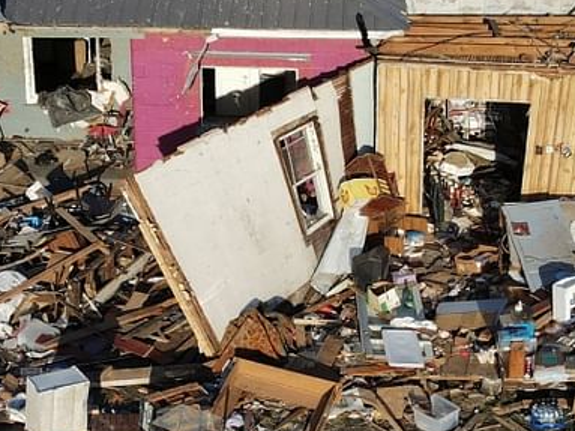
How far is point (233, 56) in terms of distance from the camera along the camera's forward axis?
1686 centimetres

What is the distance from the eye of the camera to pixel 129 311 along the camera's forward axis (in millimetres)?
14364

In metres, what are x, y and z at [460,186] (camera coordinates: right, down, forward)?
(2.37, -0.39, 17.42)

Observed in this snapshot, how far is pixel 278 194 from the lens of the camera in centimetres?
1486

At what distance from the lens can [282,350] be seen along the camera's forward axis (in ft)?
45.0

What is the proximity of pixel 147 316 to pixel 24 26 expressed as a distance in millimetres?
4714

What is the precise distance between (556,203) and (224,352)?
475 cm

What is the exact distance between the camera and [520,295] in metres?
14.6

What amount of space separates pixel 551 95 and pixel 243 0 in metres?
4.25

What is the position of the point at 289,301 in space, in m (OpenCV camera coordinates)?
(0.01, 1.02, 14.87)

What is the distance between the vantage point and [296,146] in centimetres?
1537

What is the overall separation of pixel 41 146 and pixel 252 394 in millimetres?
7238

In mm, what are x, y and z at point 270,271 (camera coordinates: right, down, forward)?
(-198, 653, 14660)

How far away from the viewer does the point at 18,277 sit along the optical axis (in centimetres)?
1478

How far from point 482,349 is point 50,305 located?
4953mm

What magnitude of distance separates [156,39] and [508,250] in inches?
213

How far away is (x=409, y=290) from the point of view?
14729 mm

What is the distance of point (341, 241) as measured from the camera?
15505 millimetres
